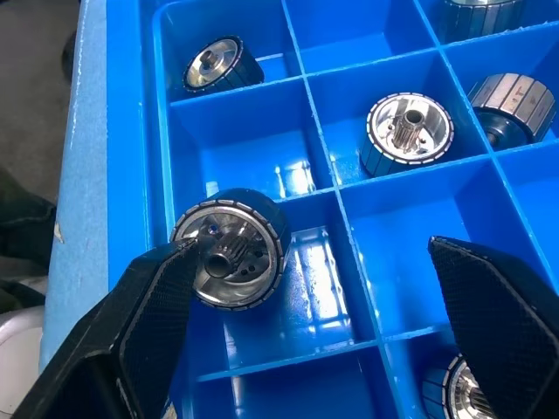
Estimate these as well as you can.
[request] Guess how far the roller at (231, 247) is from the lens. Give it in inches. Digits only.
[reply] 4
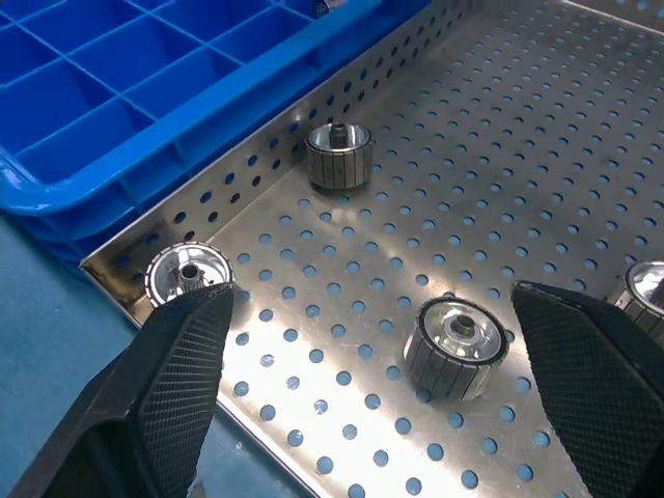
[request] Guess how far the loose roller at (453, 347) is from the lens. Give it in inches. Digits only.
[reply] 6
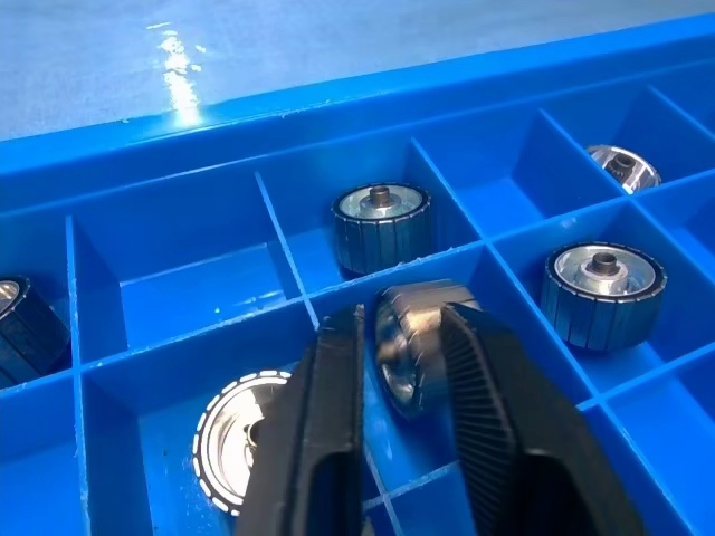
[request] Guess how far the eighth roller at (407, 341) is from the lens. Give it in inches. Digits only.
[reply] 4
